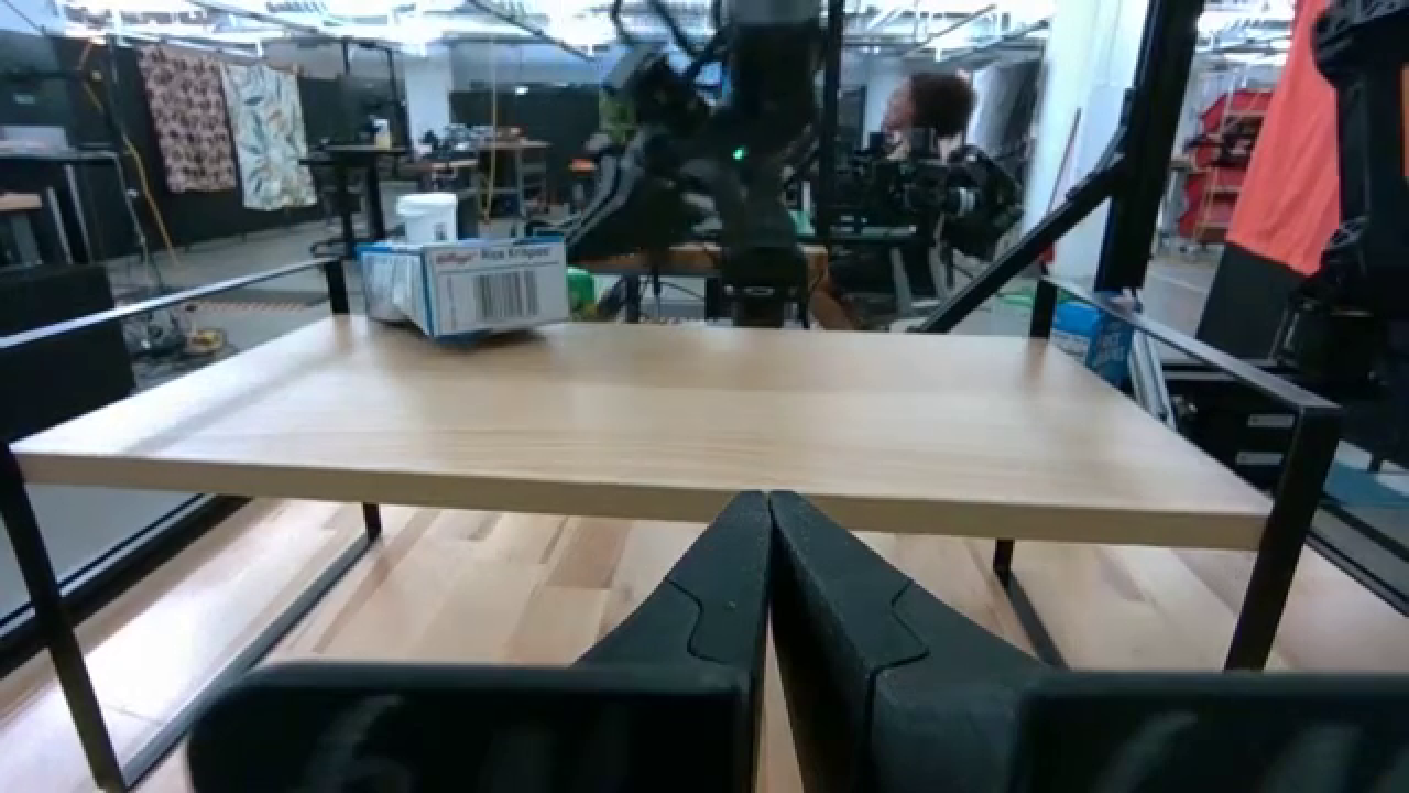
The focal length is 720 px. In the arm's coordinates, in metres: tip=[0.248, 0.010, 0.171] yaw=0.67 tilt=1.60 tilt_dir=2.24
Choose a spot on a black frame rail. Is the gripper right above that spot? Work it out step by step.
Black frame rail: at (95, 734)
Where the gripper would land: (768, 758)
Error right in the image ≈ -0.258 m
Error up in the image ≈ 0.129 m
Image right, in the arm's axes = (cos(yaw), sin(yaw)) = (cos(0.67), sin(0.67)) = (0.784, 0.621)
Image up, in the arm's axes = (-sin(yaw), cos(yaw)) = (-0.621, 0.784)
Move = error right × image right + error up × image up = -0.258 × (0.784, 0.621) + 0.129 × (-0.621, 0.784) = (-0.282, -0.059) m
Target = tip + move = (0.248, 0.010) + (-0.282, -0.059) = (-0.034, -0.049) m
Length of the move = √((-0.282)² + (-0.059)²) = 0.288 m
Lined up (within 0.02 m)? 0.288 ≥ 0.02, so no
